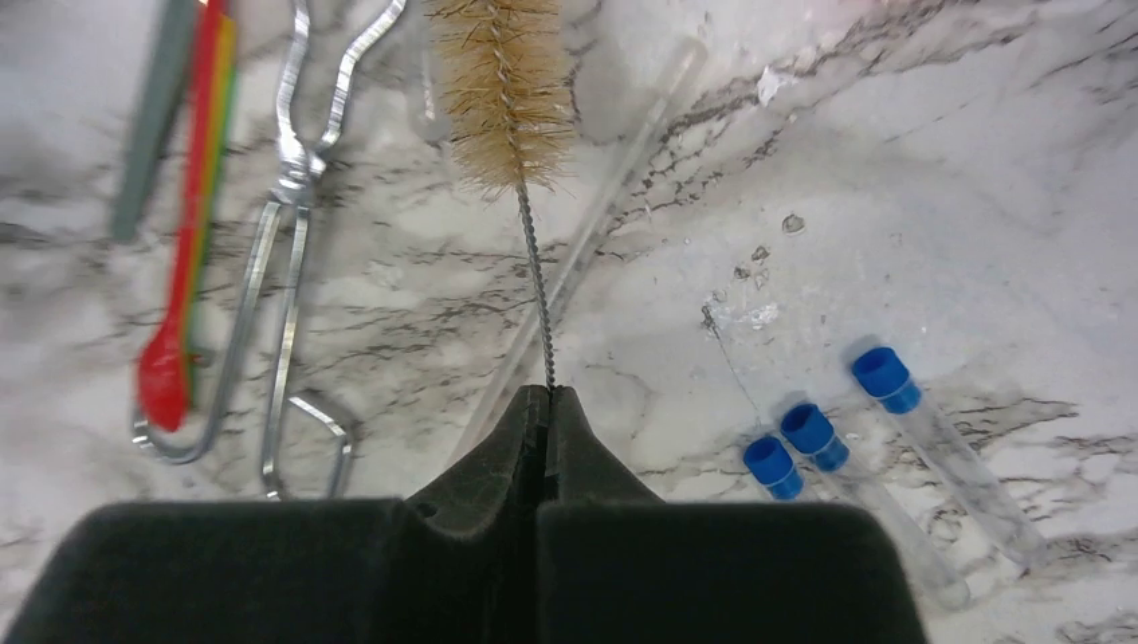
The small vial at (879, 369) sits 16 cm from the camera.
